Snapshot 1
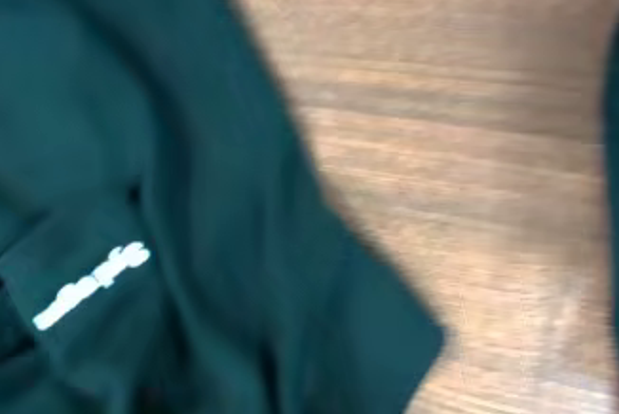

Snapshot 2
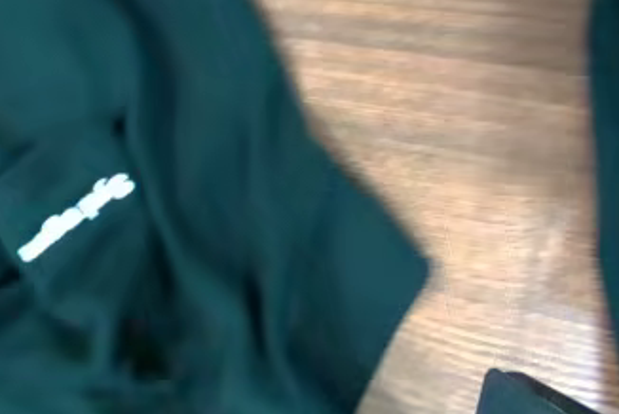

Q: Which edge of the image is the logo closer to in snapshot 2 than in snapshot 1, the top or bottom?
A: Top
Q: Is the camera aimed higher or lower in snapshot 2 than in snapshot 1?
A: Lower
